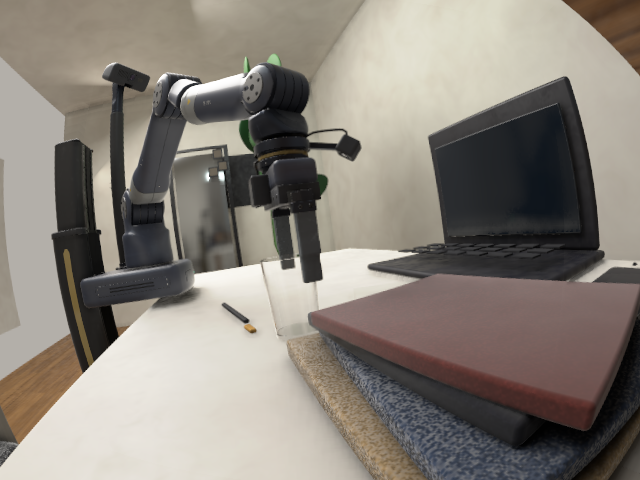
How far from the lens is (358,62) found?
9.072 feet

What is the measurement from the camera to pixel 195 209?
346.8 centimetres

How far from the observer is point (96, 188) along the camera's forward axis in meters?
3.25

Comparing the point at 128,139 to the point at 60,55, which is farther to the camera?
the point at 128,139

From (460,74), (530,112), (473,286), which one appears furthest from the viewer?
(460,74)

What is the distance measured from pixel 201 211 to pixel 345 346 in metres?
3.58

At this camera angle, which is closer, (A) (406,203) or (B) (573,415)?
(B) (573,415)

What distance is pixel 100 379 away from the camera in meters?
0.28

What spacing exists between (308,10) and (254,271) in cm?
266.9

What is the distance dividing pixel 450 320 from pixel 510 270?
0.38 meters

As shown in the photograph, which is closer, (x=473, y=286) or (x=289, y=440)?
(x=289, y=440)

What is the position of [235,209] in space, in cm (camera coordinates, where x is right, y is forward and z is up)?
(-107.1, 383.1, 38.7)

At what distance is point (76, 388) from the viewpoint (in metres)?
0.25

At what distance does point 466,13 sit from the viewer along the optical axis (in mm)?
1398

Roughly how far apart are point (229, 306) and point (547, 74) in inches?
64.97

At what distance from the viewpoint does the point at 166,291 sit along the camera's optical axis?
0.71 meters

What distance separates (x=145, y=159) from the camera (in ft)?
2.06

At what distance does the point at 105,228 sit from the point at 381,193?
10.956 feet

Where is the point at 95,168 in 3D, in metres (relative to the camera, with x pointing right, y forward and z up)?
(-2.918, 3.236, 0.929)

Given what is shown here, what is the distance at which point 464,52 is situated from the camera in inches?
60.22

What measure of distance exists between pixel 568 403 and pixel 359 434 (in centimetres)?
11.2

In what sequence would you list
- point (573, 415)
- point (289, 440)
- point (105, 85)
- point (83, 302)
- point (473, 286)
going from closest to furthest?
point (573, 415)
point (289, 440)
point (473, 286)
point (83, 302)
point (105, 85)

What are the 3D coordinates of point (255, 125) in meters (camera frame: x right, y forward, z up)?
(-0.076, 0.342, 0.134)
